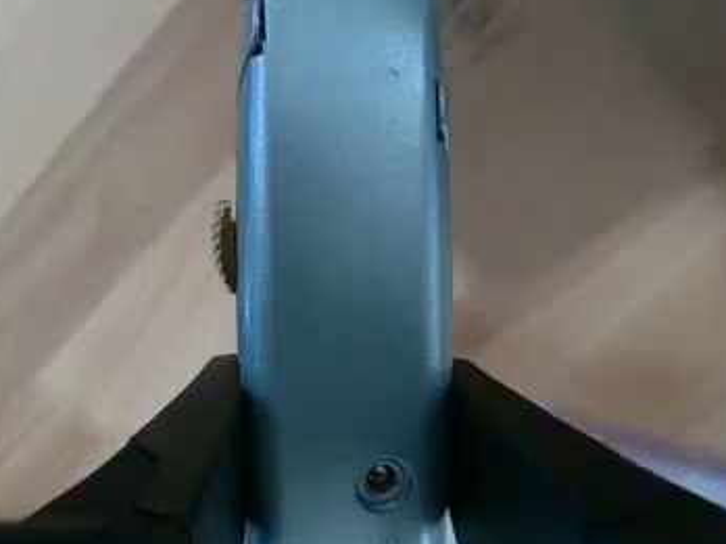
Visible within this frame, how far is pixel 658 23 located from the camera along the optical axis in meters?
0.211

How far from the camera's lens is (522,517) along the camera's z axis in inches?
2.95

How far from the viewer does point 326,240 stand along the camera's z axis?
0.094 meters

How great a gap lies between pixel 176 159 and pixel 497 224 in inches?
4.23

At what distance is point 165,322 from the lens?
0.233 m

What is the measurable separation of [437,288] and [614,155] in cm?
14.9

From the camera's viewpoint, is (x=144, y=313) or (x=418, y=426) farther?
(x=144, y=313)

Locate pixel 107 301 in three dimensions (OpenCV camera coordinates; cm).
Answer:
(-9.0, 1.0, 23.0)

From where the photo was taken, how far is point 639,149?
22.2cm

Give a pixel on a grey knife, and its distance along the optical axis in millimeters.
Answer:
(336, 257), 94 millimeters

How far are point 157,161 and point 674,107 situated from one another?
0.163 meters

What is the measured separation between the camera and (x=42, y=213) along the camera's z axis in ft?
0.719

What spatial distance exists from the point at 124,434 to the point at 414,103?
0.199 m

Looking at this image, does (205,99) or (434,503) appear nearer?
(434,503)

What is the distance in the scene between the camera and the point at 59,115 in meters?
0.210

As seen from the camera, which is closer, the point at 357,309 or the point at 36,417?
the point at 357,309

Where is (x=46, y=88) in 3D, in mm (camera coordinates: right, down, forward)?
(-102, -59, 207)

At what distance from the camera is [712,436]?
25.2cm
